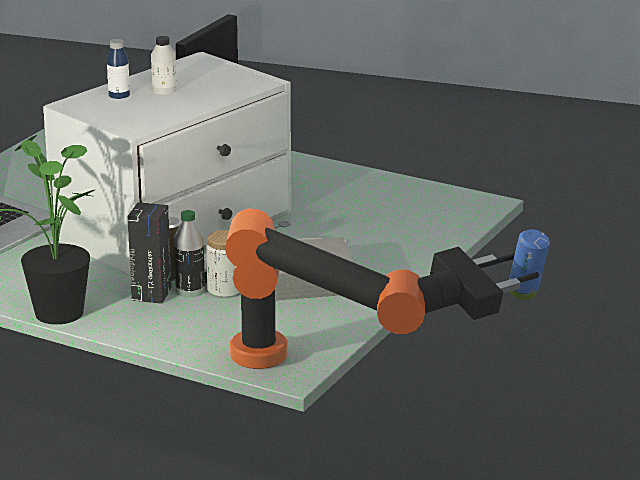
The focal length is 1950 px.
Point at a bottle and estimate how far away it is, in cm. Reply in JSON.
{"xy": [118, 70], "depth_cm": 433.6}
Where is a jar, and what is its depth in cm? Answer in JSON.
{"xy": [529, 262], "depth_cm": 379.0}
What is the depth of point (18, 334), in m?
5.798
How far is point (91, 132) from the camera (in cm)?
423.0
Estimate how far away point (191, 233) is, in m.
4.143
